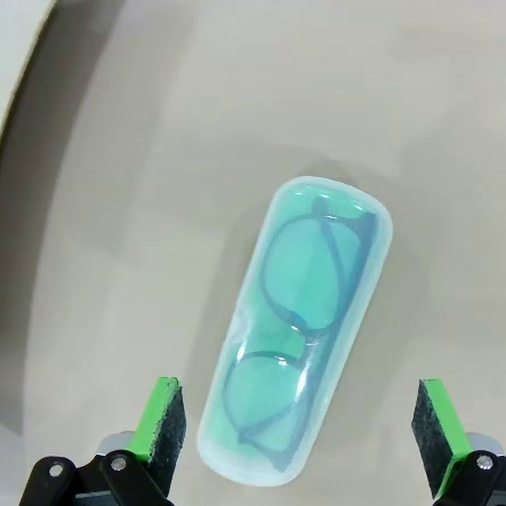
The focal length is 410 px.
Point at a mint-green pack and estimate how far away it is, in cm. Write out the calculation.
Location: (298, 344)
Edges: (234, 314), (349, 353)
Apparent size = sqrt((349 - 234)^2 + (353 - 314)^2) = 121 px
Real size: about 6.5 cm
Depth = focal length * real size / apparent size = 410 * 6.5 / 121 = 22.0 cm
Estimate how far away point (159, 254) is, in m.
0.211
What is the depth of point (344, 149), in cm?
21.1
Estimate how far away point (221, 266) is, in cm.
21.5
